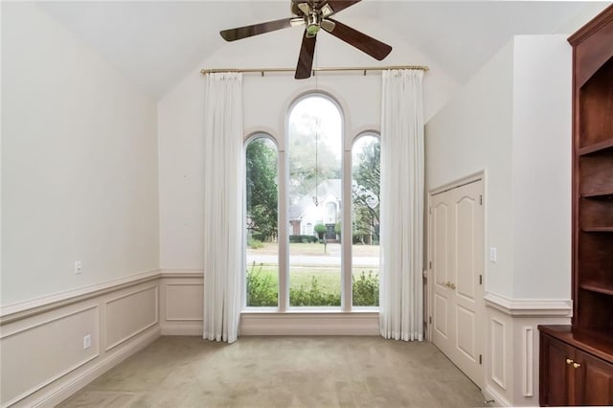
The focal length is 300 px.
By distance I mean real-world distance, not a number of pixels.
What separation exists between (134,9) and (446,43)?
351 centimetres

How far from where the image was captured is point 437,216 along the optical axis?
369cm

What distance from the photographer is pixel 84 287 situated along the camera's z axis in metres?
2.83

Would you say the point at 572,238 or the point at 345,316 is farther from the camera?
the point at 345,316

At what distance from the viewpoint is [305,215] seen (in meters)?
4.32

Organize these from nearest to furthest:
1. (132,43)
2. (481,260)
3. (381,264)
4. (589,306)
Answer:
(589,306) → (481,260) → (132,43) → (381,264)

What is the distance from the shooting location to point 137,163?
375 cm

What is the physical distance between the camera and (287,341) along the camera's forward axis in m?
3.85

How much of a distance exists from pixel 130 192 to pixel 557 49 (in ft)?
14.3

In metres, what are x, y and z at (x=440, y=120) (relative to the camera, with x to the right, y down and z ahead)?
(1.61, -1.01, 3.62)

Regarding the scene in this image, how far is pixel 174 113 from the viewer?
4.25 meters

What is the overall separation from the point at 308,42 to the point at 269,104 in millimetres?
1939

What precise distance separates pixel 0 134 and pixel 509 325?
3.99 metres

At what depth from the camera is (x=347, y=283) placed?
164 inches

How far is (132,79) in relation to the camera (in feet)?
12.0

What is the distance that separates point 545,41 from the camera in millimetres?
2314

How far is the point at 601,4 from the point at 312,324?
433 cm

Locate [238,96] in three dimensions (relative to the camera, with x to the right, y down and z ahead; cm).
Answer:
(-93, -147, 410)

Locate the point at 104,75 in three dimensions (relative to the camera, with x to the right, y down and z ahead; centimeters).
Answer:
(-214, -137, 319)

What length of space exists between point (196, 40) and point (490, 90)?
3403mm

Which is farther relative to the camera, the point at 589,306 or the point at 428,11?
the point at 428,11

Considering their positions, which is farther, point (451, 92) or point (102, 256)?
point (451, 92)

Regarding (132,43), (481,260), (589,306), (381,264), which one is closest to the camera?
(589,306)
